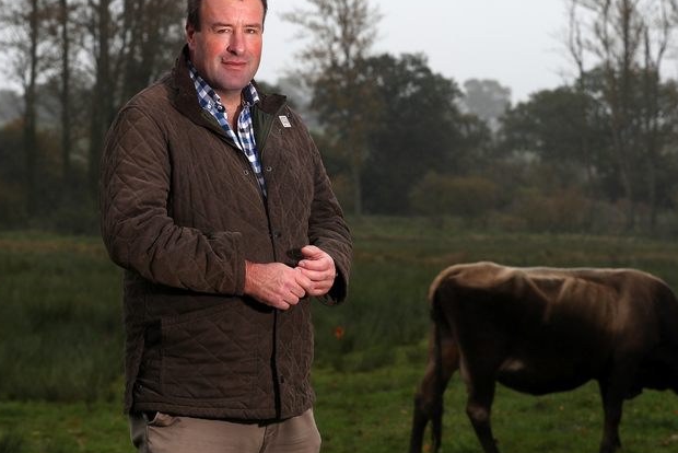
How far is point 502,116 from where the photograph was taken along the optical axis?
6429 cm

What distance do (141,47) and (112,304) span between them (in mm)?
20498

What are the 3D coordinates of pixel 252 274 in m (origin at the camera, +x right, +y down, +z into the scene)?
(-0.24, 0.13, 2.64)

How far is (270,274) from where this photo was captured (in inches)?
105

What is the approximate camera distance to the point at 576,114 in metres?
55.2

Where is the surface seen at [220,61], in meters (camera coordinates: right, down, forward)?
(-0.35, -0.48, 2.81)

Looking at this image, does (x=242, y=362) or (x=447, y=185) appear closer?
(x=242, y=362)

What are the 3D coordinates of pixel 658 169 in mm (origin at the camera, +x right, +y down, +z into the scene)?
(16231, -2914, 47543)

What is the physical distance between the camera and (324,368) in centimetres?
1212

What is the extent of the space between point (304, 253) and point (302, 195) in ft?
0.79

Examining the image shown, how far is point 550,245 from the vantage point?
30.0m

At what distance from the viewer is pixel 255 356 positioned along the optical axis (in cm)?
274

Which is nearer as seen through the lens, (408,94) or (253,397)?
(253,397)

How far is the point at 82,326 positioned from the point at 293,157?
1141cm

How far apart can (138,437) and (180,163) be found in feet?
2.60

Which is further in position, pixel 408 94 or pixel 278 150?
pixel 408 94

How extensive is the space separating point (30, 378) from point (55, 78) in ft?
97.7

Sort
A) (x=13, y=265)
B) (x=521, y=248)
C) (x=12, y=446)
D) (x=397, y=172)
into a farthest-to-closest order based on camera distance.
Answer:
(x=397, y=172) > (x=521, y=248) > (x=13, y=265) > (x=12, y=446)

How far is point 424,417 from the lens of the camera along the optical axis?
24.5 feet

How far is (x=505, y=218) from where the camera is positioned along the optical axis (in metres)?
39.7

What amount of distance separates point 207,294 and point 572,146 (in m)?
56.1

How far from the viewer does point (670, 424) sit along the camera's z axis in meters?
8.64

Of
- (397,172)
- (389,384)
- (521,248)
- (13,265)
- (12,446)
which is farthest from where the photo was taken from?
(397,172)
